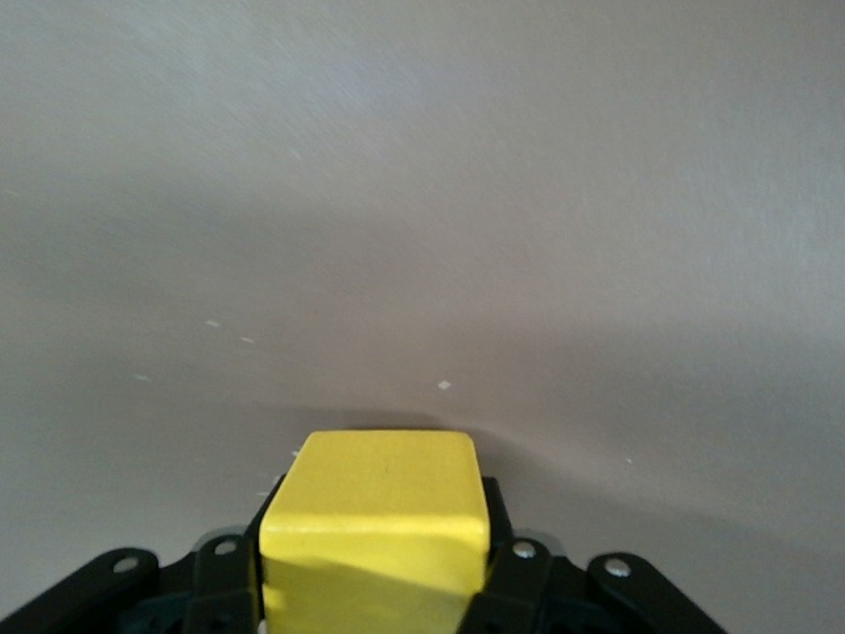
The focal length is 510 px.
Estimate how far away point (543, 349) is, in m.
0.157
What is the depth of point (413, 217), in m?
0.155
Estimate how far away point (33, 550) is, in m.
0.200
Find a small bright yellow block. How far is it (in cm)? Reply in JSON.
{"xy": [374, 540], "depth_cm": 10.9}
